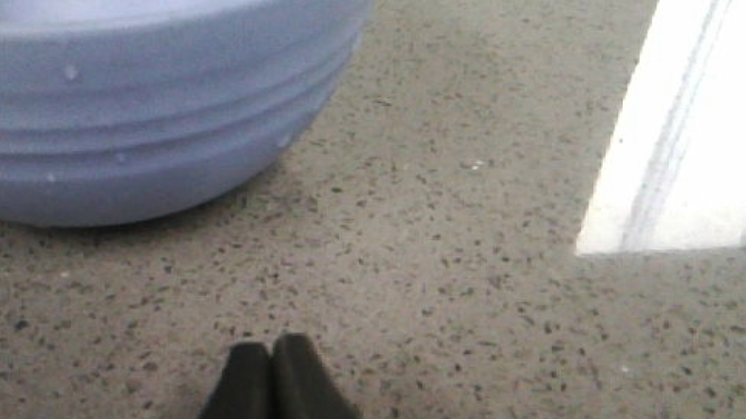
Taken left-right from the claw, the light blue bowl at pixel x=68, y=30 is located 33 mm left.
Counting only the direction the gripper points, the light blue bowl at pixel x=68, y=30 is ahead of the jaw tips by 25 mm.
